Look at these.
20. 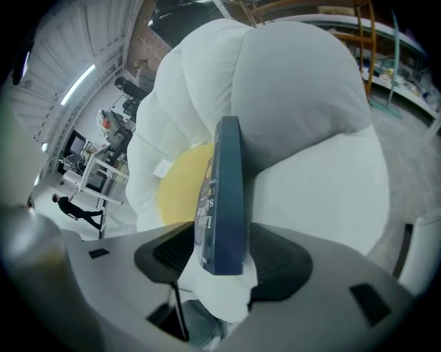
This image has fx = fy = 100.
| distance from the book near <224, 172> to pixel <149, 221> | 0.422 m |
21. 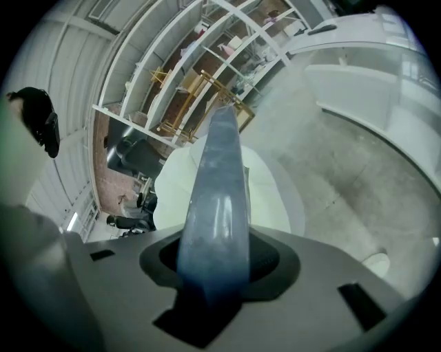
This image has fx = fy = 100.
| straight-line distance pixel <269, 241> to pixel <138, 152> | 1.159 m |
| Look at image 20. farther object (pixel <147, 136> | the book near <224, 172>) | pixel <147, 136> |
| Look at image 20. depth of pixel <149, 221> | 0.359 m |
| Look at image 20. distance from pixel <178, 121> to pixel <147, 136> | 0.192 m |
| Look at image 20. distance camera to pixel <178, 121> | 0.368 m |
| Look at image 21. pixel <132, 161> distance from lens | 0.758 m |
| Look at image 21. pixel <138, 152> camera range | 0.839 m |
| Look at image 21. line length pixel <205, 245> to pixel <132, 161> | 1.059 m |
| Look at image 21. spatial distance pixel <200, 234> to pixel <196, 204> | 0.021 m |
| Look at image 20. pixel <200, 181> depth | 0.314 m |
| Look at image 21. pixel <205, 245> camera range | 0.063 m |
